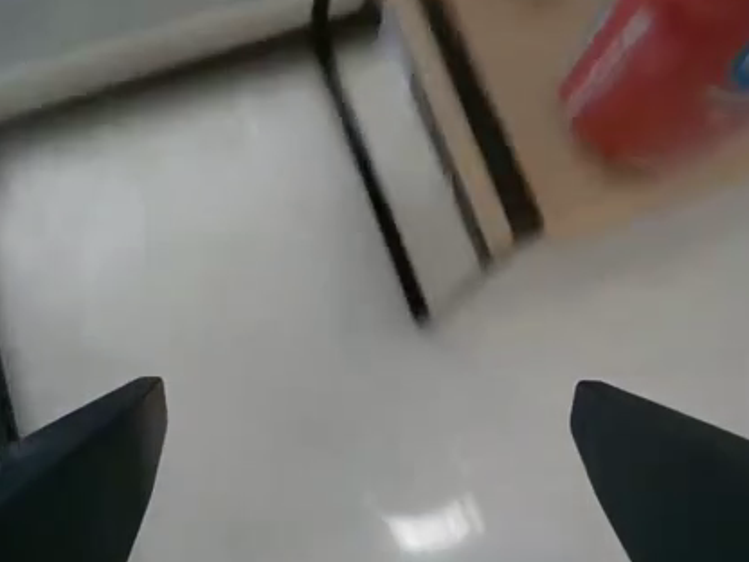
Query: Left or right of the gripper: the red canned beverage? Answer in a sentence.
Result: To reach the red canned beverage, the hand has to go right.
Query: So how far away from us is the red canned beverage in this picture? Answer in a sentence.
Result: The red canned beverage has a depth from the camera of 16.1 cm.
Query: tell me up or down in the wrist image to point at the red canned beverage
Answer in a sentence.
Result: Seen from the hand camera, aiming at the red canned beverage calls for a shift up.
